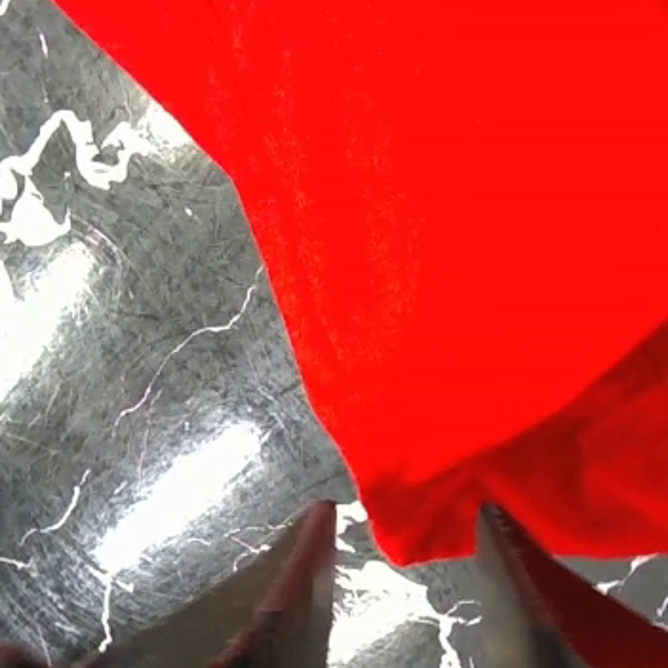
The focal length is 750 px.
**Estimate the straight-line distance from the gripper tips to the red t-shirt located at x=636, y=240. Round it.**
0.07 meters

